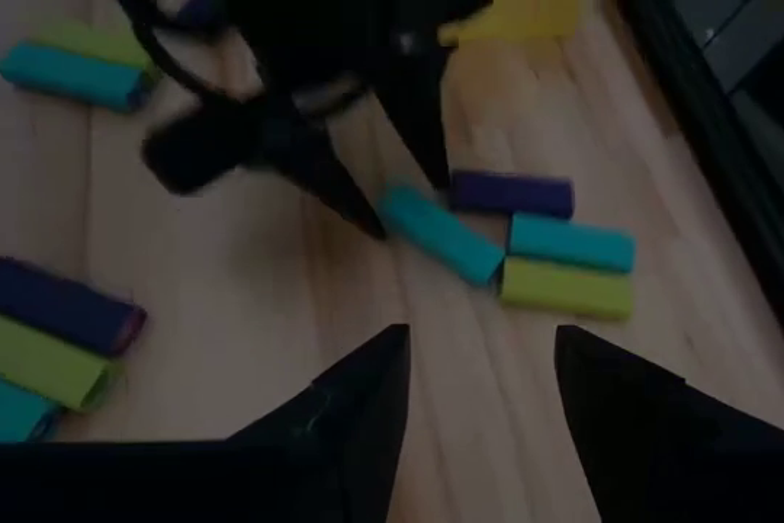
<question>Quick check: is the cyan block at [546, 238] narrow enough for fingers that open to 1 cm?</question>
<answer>no</answer>
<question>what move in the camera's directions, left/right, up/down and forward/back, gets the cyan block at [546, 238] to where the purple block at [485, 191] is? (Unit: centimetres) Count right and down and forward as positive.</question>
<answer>-3.5, -2.9, 0.8</answer>
